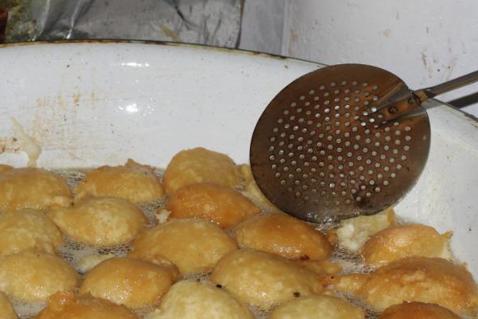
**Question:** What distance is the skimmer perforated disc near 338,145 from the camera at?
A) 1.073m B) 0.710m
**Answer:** A

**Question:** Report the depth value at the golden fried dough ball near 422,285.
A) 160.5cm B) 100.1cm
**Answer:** B

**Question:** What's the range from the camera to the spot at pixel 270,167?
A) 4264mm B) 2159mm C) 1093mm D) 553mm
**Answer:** C

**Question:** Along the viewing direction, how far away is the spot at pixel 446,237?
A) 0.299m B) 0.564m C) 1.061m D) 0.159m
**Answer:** C

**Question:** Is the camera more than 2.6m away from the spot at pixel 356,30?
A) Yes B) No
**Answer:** B

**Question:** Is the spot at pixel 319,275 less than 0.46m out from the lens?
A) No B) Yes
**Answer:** A

